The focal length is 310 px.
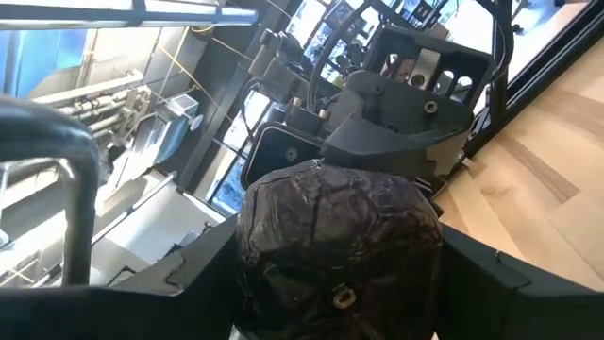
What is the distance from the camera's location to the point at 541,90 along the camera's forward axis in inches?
20.05

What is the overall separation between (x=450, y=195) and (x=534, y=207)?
184mm

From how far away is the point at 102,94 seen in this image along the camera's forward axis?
11.998 ft

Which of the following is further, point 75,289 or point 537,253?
point 537,253

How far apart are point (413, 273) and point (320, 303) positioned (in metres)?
0.026

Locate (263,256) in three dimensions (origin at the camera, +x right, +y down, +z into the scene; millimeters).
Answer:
(-10, 21, 76)

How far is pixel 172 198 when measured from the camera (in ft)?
16.977

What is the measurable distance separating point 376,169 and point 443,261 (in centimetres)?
4.4

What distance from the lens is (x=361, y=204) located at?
0.083 meters

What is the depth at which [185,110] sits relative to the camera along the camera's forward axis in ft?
15.411

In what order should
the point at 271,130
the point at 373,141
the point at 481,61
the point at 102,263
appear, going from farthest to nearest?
the point at 102,263 → the point at 271,130 → the point at 481,61 → the point at 373,141

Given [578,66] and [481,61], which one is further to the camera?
[578,66]

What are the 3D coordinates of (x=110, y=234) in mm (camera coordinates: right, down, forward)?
(-2801, 892, 4400)

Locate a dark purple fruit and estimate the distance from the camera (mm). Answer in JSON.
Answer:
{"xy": [335, 237], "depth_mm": 79}

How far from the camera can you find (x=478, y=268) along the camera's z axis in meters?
0.068

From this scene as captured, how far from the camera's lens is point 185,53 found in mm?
4401

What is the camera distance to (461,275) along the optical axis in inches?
2.93

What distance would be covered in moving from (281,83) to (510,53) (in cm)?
36.6
